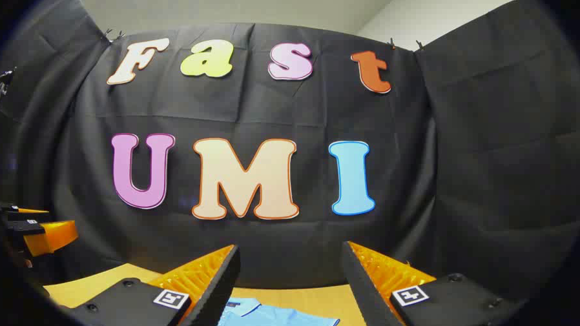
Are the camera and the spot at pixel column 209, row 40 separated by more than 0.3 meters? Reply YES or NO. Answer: YES
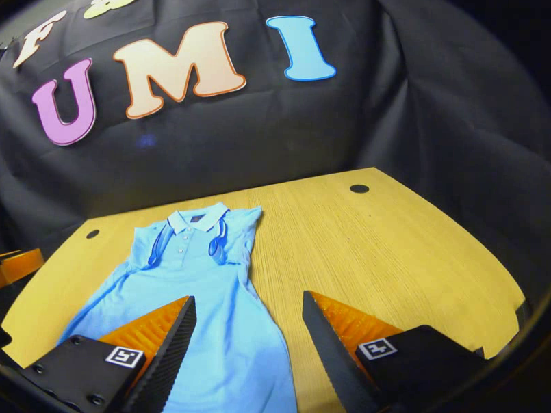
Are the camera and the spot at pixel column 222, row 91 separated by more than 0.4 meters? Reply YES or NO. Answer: YES
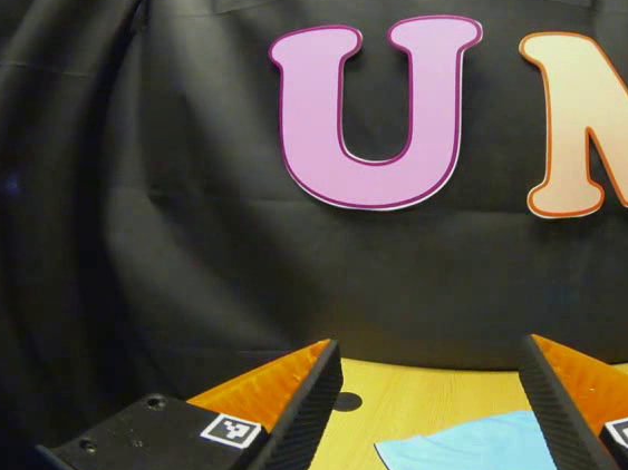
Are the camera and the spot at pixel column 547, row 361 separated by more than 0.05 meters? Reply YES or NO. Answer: YES
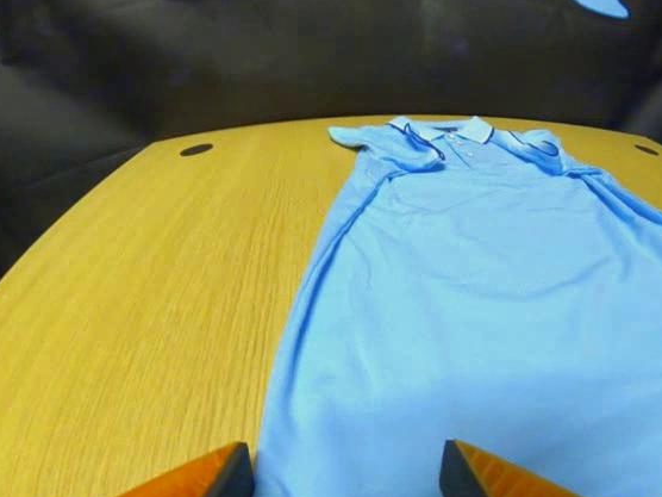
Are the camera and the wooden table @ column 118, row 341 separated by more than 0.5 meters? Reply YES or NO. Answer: NO
